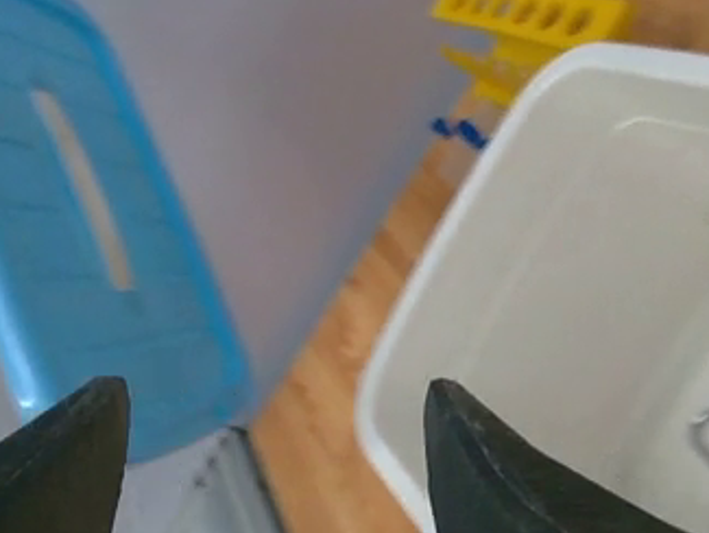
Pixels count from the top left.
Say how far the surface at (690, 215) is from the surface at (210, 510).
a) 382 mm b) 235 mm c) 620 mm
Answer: c) 620 mm
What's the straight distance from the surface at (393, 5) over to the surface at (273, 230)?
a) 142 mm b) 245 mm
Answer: b) 245 mm
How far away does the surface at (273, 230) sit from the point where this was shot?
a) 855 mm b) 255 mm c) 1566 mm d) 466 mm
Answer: a) 855 mm
